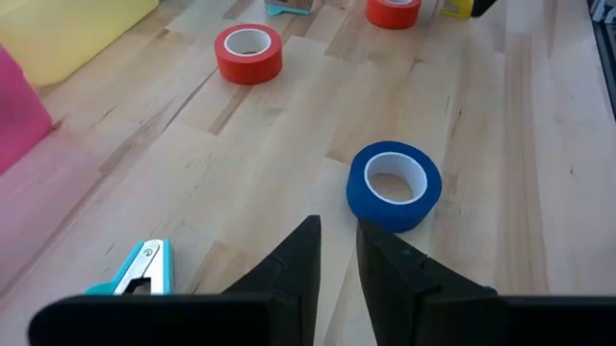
Prompt: How far is point 170,321 from where the picture was taken? In inches, please.
Response: Relative to the camera, point 170,321 sits at a depth of 1.4 inches.

Prompt: Depth to point 258,217, please. In inches, please.
Response: In this image, the depth of point 258,217 is roughly 8.5 inches.

Prompt: Who's farther from the camera here, point 255,242 or point 542,88?
Response: For point 255,242 versus point 542,88, the deeper object is point 542,88.

